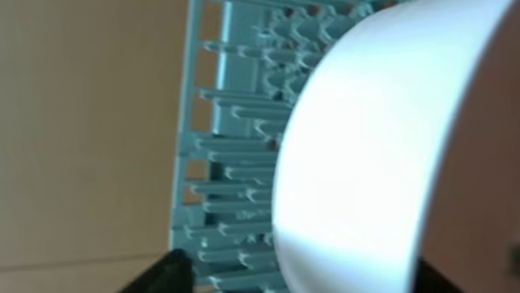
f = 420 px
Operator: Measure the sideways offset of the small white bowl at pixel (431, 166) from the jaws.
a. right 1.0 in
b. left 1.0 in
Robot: a
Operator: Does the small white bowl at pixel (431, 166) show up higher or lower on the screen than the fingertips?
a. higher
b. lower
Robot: a
